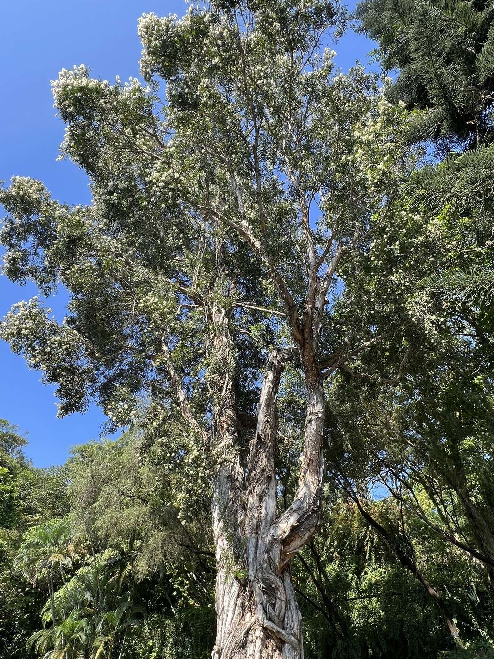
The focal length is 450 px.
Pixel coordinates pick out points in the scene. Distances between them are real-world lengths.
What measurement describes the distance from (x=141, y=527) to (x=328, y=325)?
735 cm

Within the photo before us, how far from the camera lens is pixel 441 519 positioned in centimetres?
1040

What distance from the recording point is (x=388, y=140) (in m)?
7.11

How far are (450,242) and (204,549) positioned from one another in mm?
9169

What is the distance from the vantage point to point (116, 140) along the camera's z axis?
8709 millimetres

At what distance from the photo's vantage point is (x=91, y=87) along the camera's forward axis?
327 inches

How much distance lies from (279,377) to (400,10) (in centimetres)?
671

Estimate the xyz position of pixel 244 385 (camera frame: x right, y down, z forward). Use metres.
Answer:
(-0.05, 1.21, 9.49)

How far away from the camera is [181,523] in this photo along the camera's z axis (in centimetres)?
1053

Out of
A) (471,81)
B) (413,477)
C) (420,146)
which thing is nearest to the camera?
(471,81)

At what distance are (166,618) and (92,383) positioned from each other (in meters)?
10.0

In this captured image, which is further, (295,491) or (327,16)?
(295,491)

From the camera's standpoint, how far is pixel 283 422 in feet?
31.7

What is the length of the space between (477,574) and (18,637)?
50.5 feet

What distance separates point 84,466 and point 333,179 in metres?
11.4

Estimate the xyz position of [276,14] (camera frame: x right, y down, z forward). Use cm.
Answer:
(49, -514, 772)

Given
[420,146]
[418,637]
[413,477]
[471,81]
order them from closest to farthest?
[471,81], [420,146], [413,477], [418,637]

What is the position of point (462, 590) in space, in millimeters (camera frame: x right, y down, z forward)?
(5967, 7236, 11878)

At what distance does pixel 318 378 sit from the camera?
6974 millimetres

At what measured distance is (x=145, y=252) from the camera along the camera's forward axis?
9100mm

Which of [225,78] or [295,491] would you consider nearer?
[225,78]

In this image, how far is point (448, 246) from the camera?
7283 mm

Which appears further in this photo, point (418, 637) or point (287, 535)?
point (418, 637)
